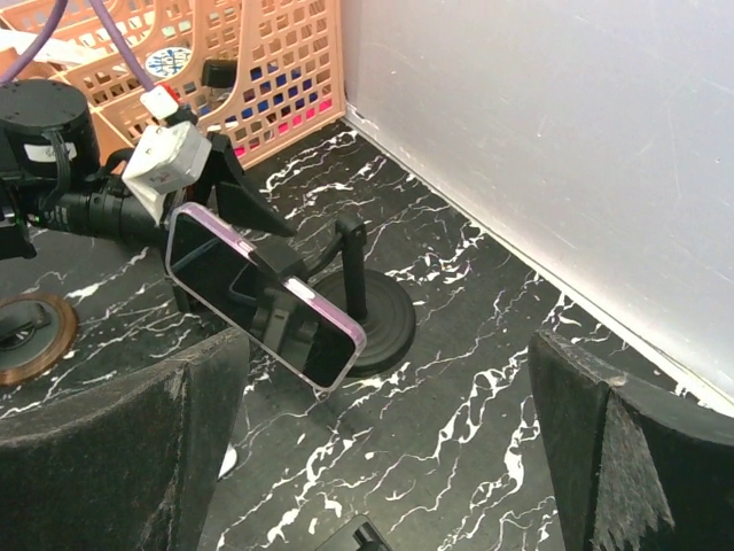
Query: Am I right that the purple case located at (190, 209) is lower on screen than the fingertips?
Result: no
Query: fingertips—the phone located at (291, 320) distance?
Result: approximately 190 millimetres
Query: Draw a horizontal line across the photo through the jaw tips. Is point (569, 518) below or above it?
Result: below
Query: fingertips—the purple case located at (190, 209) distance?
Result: approximately 222 millimetres
